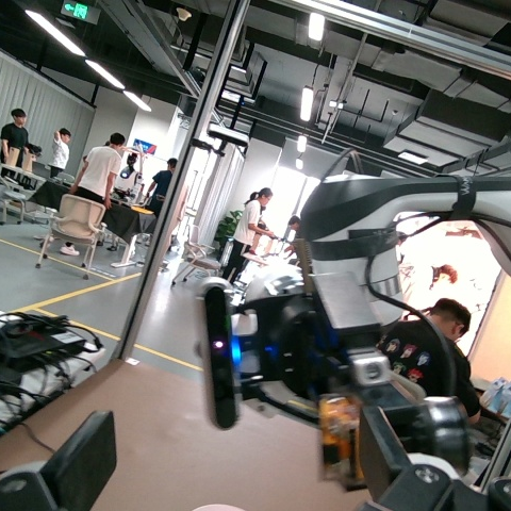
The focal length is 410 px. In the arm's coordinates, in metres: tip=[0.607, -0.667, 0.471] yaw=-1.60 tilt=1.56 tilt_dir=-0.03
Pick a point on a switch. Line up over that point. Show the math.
Switch: at (340, 416)
Going straight down, the gripper lands: below the picture
Error right in the picture ≈ 0.075 m
Error up in the picture ≈ 0.108 m
Picture right, in the arm's axes = (cos(yaw), sin(yaw)) = (cos(-1.60), sin(-1.60)) = (-0.029, -1.000)
Picture up, in the arm's axes = (-sin(yaw), cos(yaw)) = (1.000, -0.029)
Move = error right × picture right + error up × picture up = 0.075 × (-0.029, -1.000) + 0.108 × (1.000, -0.029) = (0.106, -0.078) m
Goal = tip + move = (0.607, -0.667) + (0.106, -0.078) = (0.713, -0.745) m
Length of the move = √(0.106² + (-0.078)²) = 0.132 m
Lined up already (within 0.02 m)? 0.132 ≥ 0.02, so no
